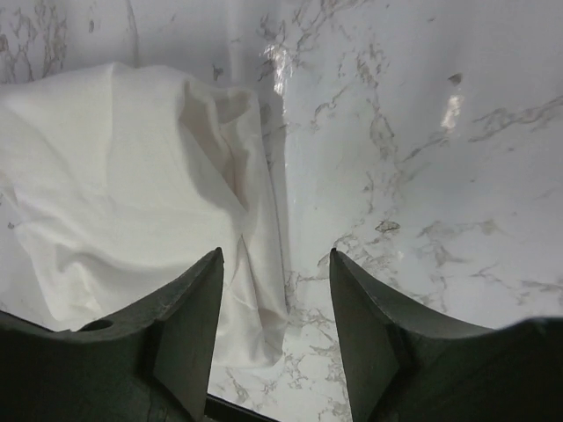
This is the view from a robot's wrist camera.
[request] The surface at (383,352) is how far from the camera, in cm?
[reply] It's 7.3 centimetres away.
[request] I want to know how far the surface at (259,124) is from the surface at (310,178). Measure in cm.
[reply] Somewhere around 4.2 centimetres.
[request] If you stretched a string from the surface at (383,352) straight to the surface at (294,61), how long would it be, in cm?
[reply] Looks like 14.6 centimetres.
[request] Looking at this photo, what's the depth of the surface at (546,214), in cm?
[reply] 16.5 centimetres.
